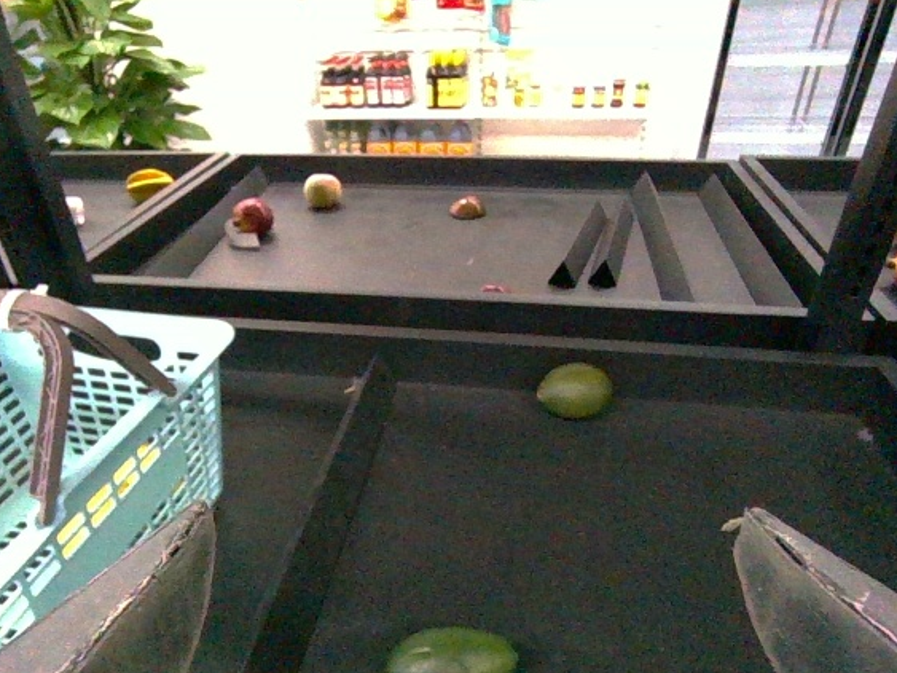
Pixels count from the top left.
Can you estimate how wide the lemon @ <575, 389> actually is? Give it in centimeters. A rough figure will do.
9
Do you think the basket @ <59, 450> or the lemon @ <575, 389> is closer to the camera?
basket
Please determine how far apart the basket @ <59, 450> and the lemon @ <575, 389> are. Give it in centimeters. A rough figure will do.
56
